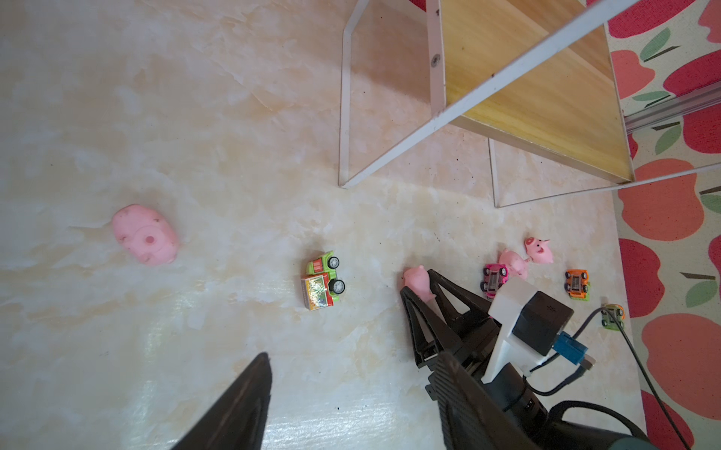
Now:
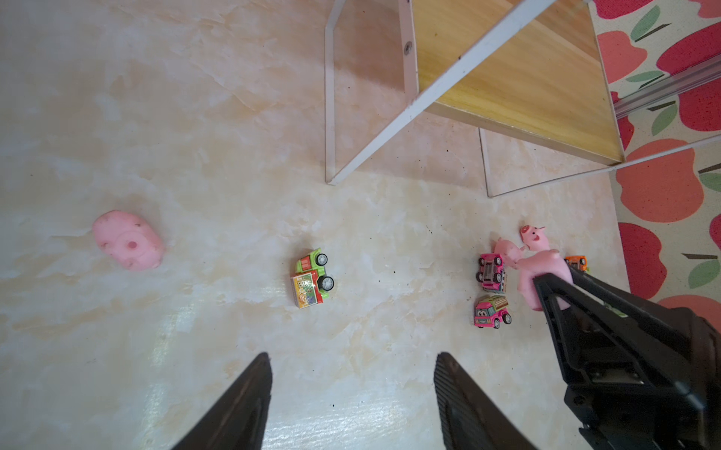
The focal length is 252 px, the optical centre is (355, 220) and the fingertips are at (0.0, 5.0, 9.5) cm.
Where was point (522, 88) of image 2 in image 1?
[541, 105]
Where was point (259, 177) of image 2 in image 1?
[274, 177]
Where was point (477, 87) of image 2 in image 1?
[499, 102]
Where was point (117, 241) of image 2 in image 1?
[136, 235]
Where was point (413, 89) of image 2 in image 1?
[440, 101]
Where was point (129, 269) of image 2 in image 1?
[145, 264]
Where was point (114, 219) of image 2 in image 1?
[133, 213]
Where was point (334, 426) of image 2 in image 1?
[338, 429]
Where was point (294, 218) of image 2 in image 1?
[306, 219]
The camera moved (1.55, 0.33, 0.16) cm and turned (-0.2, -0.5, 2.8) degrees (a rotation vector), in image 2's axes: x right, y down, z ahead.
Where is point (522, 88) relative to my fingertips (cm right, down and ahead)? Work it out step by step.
In image 1: (541, 105)
Lens distortion: small
Without the rotation = (541, 105) rotated by (0.2, 0.5, -2.8) degrees = (539, 94)
Shift in x = 539 - 522 = 17 px
Pixels from centre = 539 - 355 = 184 px
Depth = (focal length × move right - pixels from centre × move ahead) / shift = (252 × 1.55 - 184 × 0.16) / 17 = (390.6 - 29.44) / 17 = 361.16 / 17 = 21.2 cm
Right of the camera ≈ 14.0 cm
Down from the camera ≈ -10.4 cm
From the fingertips = (right, down, depth) - fingertips = (14.0, -10.4, 21.2) - (0.0, 5.0, 9.5) = (14.0, -15.4, 11.7) cm
Is that point where the fingertips would close? no
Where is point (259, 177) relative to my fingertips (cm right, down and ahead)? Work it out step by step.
In image 1: (274, 177)
Lens distortion: small
Without the rotation = (274, 177) rotated by (0.2, 0.5, -2.8) degrees = (274, 180)
Shift in x = 274 - 259 = 15 px
Pixels from centre = 274 - 355 = -81 px
Depth = (focal length × move right - pixels from centre × move ahead) / shift = (252 × 1.55 - (-81) × 0.16) / 15 = (390.6 - (-12.96)) / 15 = 403.56 / 15 = 26.9 cm
Right of the camera ≈ -10.3 cm
Down from the camera ≈ -4.2 cm
From the fingertips = (right, down, depth) - fingertips = (-10.3, -4.2, 26.9) - (0.0, 5.0, 9.5) = (-10.3, -9.2, 17.4) cm
Is that point where the fingertips would close? no
